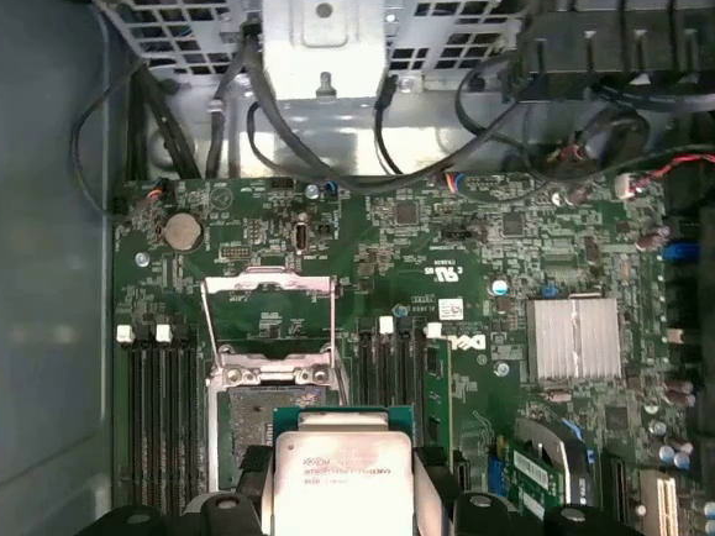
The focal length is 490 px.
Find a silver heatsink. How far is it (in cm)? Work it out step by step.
Location: (576, 340)
Edge pixels: (529, 341), (619, 336)
Apparent size = √((619 − 529)² + (341 − 336)²) = 90 px
Actual size ≈ 4.8 cm
Depth = focal length × actual size ÷ apparent size = 490 × 4.8 ÷ 90 = 26.1 cm
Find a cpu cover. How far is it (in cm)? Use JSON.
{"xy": [268, 309], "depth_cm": 26.7}
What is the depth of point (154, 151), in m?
0.290
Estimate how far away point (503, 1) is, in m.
0.218
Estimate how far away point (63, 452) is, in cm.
22.0
